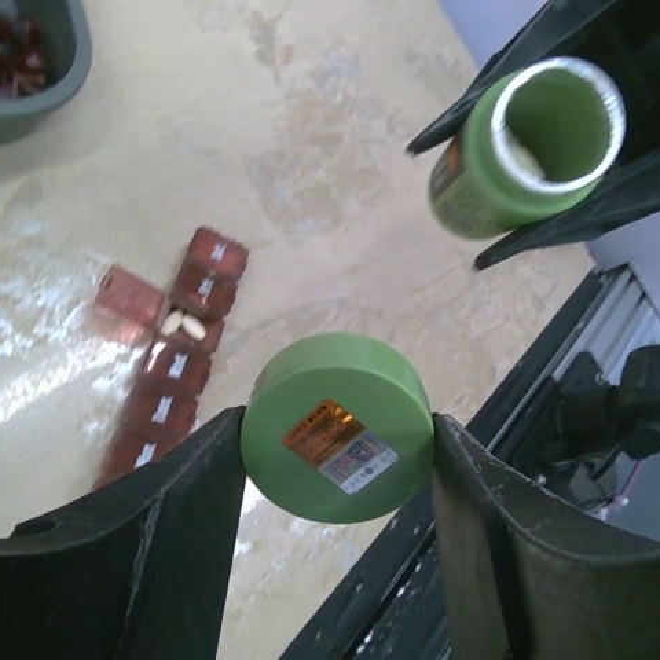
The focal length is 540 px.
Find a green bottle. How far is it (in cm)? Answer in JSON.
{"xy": [538, 143], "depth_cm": 20.3}
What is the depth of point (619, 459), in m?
0.595
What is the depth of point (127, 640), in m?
0.071
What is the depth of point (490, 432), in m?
0.506
